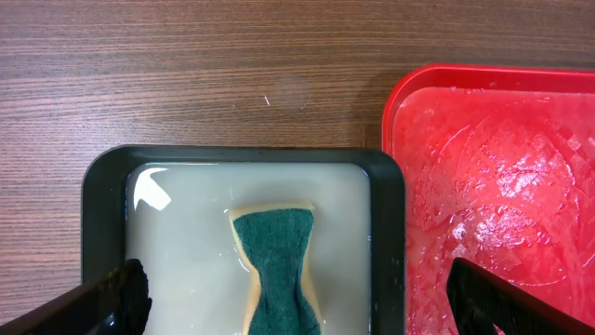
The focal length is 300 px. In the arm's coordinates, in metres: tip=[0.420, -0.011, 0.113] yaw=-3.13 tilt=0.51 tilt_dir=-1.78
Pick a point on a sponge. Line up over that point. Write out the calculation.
Sponge: at (271, 226)
Going straight down, the gripper lands at: (278, 229)
Offset right in the picture ~ -0.004 m
Offset up in the picture ~ 0.002 m
Picture right, in the arm's axes = (cos(yaw), sin(yaw)) = (cos(-3.13), sin(-3.13)) = (-1.000, -0.012)
Picture up, in the arm's axes = (-sin(yaw), cos(yaw)) = (0.012, -1.000)
Move = offset right * picture right + offset up * picture up = -0.004 * (-1.000, -0.012) + 0.002 * (0.012, -1.000) = (0.004, -0.002) m
Goal = tip + move = (0.420, -0.011) + (0.004, -0.002) = (0.424, -0.013) m
Distance to move = sqrt(0.004**2 + (-0.002)**2) = 0.004 m
Lined up to begin with (within 0.02 m)? 0.004 < 0.02, so yes
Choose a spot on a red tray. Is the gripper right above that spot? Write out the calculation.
Red tray: at (488, 126)
Going straight down, the gripper lands at: (278, 229)
Offset right in the picture ~ 0.168 m
Offset up in the picture ~ 0.074 m
Picture right, in the arm's axes = (cos(yaw), sin(yaw)) = (cos(-3.13), sin(-3.13)) = (-1.000, -0.012)
Picture up, in the arm's axes = (-sin(yaw), cos(yaw)) = (0.012, -1.000)
Move = offset right * picture right + offset up * picture up = 0.168 * (-1.000, -0.012) + 0.074 * (0.012, -1.000) = (-0.167, -0.076) m
Goal = tip + move = (0.420, -0.011) + (-0.167, -0.076) = (0.253, -0.087) m
Distance to move = sqrt((-0.167)**2 + (-0.076)**2) = 0.183 m
Lined up (within 0.02 m)? 0.183 >= 0.02, so no
